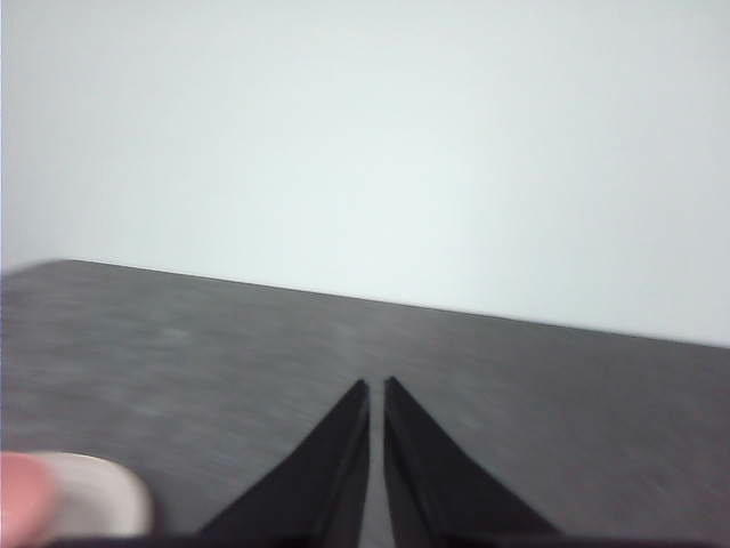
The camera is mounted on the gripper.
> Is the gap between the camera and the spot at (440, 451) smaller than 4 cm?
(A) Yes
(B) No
(B) No
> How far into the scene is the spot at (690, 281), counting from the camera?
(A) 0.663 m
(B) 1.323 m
(A) 0.663 m
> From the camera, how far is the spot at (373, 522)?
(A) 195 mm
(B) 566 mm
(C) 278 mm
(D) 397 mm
(D) 397 mm
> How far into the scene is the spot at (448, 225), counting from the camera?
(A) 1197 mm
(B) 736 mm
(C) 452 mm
(B) 736 mm
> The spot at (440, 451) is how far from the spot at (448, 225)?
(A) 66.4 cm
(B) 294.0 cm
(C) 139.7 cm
(A) 66.4 cm
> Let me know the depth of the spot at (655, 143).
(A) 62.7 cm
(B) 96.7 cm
(A) 62.7 cm
